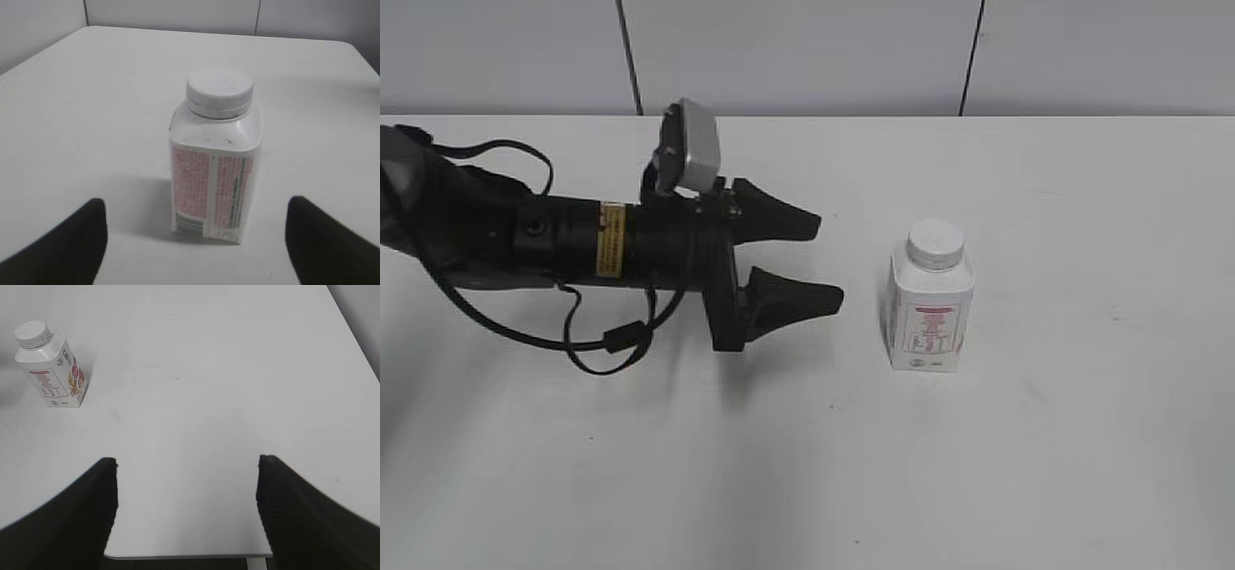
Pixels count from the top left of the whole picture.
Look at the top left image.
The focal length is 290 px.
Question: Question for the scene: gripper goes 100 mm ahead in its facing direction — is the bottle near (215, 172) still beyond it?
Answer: No

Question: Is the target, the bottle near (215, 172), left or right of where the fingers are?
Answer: Right

